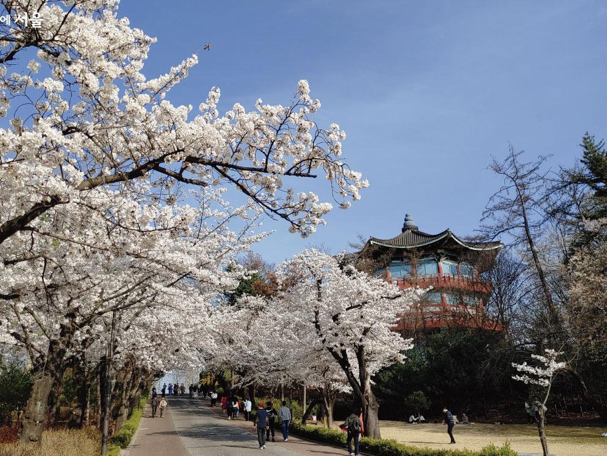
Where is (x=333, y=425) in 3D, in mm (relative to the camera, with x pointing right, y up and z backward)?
(1665, -11012, -25691)

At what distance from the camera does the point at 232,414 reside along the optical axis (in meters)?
30.9

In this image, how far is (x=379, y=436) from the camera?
56.2 ft

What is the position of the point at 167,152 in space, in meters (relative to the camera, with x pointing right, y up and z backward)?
(-1.64, 0.91, -5.47)

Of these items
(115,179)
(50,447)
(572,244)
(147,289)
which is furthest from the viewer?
(572,244)

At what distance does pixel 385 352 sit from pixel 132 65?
1833cm

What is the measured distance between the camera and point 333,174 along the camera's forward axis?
576 cm

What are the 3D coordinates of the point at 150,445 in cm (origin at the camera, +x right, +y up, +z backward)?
(-608, -863, -1798)

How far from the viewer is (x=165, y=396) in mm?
59444

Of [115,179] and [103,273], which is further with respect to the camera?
[103,273]

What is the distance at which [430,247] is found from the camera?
38612 mm

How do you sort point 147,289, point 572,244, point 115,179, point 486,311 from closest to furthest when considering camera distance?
1. point 115,179
2. point 147,289
3. point 572,244
4. point 486,311

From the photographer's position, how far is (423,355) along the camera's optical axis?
32.9 meters

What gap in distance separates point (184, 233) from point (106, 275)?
5014 millimetres

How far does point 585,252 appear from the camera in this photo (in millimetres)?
22671

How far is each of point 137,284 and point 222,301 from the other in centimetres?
3013

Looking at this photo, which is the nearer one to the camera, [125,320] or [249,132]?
[249,132]

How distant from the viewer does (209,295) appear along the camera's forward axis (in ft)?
59.2

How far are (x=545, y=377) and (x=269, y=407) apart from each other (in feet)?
50.1

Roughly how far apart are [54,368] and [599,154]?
31418 mm

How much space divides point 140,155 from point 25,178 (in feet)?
4.71

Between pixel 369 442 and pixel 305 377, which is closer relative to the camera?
pixel 369 442

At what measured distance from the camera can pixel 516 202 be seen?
29.3 metres
